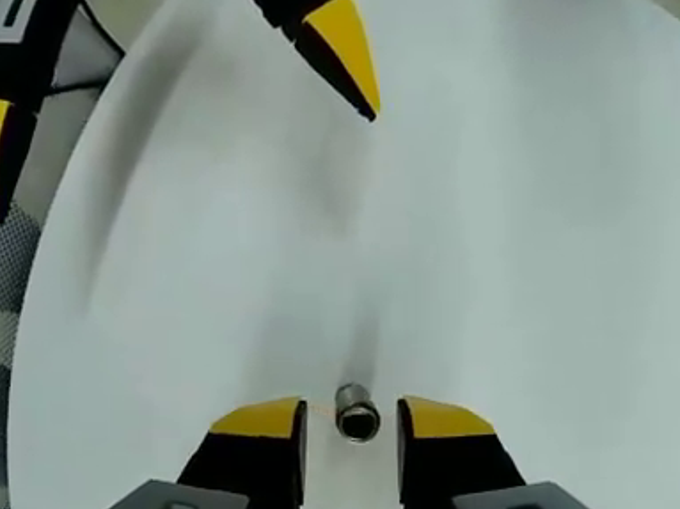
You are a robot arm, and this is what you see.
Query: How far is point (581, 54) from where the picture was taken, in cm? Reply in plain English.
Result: Maybe 23.4 centimetres.
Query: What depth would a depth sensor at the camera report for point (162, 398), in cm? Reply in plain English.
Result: Roughly 16.8 centimetres.
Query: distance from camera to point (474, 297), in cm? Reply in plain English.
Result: About 18.4 centimetres from the camera.
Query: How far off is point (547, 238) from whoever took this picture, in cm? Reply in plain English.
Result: Point (547, 238) sits about 19.3 centimetres away.
